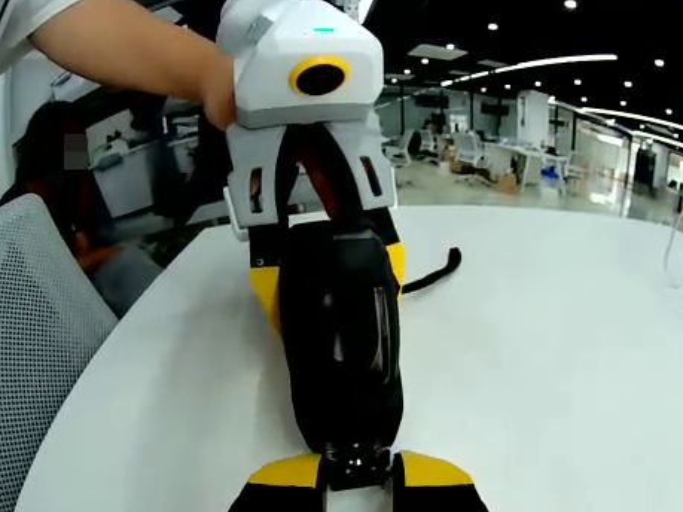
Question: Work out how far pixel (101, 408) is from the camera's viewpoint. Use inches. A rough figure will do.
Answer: Maybe 6 in.

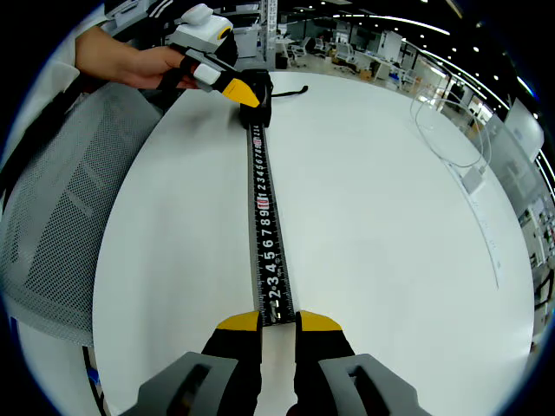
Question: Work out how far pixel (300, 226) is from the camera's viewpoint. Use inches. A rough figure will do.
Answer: Maybe 7 in.

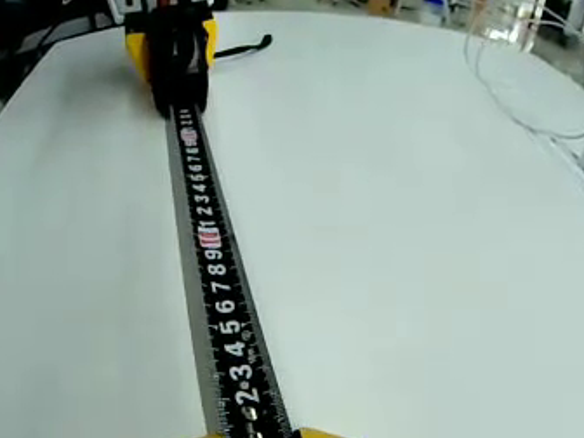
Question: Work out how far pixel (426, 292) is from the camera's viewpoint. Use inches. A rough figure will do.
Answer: Maybe 7 in.

